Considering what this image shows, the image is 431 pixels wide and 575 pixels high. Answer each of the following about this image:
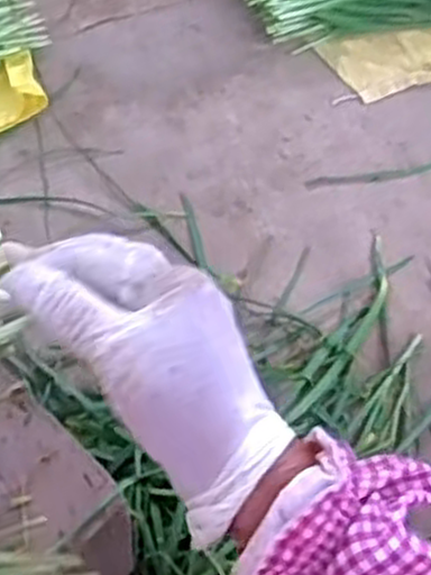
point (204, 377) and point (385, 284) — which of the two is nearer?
point (204, 377)

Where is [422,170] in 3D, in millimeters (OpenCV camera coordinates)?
(232, -131, 941)

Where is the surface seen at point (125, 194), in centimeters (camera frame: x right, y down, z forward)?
(-9.6, -9.9, 89.8)

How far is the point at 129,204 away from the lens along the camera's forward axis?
0.891m

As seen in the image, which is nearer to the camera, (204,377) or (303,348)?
(204,377)

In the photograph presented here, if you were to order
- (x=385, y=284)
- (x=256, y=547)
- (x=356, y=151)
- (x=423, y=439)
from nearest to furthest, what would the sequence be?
(x=256, y=547) → (x=423, y=439) → (x=385, y=284) → (x=356, y=151)

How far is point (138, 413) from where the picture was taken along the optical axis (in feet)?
1.001

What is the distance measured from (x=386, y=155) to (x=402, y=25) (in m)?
0.201

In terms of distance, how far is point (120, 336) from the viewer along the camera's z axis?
0.306 m

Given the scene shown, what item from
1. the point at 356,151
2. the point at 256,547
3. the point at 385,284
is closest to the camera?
the point at 256,547

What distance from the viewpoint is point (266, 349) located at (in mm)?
809

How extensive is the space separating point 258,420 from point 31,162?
664 millimetres

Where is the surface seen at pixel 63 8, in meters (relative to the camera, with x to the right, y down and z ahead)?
(-0.191, -0.349, 1.036)

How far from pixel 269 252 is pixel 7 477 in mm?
417

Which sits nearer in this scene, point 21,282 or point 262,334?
point 21,282

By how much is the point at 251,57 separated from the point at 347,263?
1.005 ft

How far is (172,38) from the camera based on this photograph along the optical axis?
1.022m

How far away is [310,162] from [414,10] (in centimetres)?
26.1

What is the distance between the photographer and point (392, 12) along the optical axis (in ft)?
3.333

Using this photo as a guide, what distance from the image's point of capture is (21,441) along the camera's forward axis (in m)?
0.537

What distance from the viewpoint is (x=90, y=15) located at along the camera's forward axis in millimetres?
1031

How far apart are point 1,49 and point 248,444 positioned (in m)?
0.788

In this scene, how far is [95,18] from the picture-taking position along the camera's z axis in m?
1.031
